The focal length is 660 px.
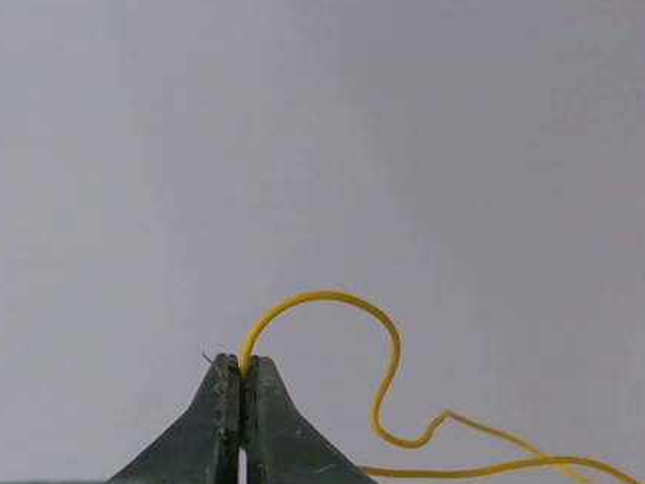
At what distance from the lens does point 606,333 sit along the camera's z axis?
0.657 m

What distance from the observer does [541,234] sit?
0.638m

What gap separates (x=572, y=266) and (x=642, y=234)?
0.235ft

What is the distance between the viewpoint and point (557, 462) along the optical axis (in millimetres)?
662

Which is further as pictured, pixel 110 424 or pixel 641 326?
pixel 641 326

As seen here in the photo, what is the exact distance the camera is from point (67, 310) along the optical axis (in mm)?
584

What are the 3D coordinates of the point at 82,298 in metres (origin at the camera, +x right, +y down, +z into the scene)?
(-0.222, 0.052, 0.585)

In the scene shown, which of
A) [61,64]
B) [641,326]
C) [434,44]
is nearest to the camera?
[61,64]

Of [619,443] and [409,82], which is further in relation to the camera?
[619,443]

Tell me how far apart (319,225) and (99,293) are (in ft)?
0.698

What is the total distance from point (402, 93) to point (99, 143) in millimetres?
276

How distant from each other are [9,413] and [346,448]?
32.5 cm

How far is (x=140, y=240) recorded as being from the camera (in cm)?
58.8

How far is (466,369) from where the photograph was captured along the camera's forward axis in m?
0.640

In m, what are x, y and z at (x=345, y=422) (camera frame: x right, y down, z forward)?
(0.021, 0.174, 0.629)

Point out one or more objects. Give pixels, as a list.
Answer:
- yellow cable (352,299)

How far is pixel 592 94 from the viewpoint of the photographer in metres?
0.632

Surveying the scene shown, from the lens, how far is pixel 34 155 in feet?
1.872
